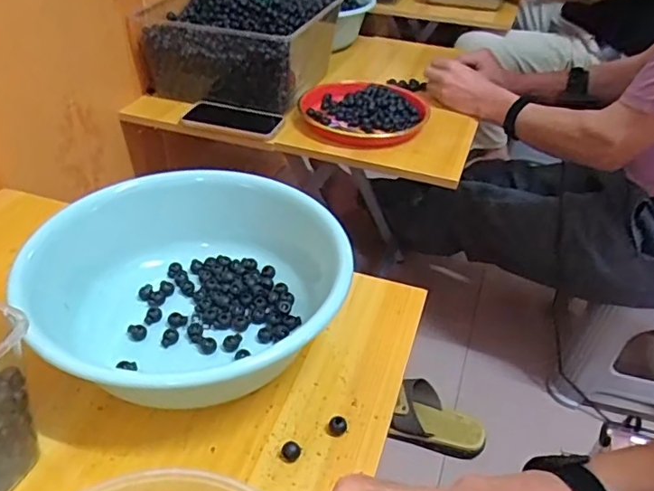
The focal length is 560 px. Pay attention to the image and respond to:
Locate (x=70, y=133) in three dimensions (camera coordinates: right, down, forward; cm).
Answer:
(-39.5, -17.2, 85.1)

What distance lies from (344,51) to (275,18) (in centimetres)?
18.9

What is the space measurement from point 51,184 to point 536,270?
2.732 ft

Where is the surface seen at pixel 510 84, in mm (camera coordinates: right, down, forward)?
(350, -306, 1083)

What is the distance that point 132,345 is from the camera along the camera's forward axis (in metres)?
0.54

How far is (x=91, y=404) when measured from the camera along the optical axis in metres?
0.49

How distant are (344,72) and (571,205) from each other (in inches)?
20.80

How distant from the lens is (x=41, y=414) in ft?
1.57

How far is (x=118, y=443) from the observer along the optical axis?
0.45m

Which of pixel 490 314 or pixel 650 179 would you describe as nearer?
pixel 650 179

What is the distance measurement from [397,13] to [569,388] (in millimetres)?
992

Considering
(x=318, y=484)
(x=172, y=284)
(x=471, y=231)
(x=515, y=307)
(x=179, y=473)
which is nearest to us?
(x=179, y=473)

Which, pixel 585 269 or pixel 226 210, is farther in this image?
pixel 585 269

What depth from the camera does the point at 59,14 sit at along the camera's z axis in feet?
2.58

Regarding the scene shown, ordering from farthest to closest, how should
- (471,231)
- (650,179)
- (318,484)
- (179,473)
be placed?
(471,231) > (650,179) > (318,484) > (179,473)

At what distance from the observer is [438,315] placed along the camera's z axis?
4.556 feet

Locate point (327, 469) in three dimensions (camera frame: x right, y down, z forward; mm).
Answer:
(0, 183, 448)

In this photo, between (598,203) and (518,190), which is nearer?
(598,203)

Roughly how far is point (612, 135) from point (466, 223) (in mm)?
337

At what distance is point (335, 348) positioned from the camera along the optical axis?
55.8 centimetres

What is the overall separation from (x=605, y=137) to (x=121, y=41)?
0.77 m

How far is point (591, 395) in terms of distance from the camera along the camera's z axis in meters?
1.09

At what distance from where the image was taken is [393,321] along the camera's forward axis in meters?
0.60
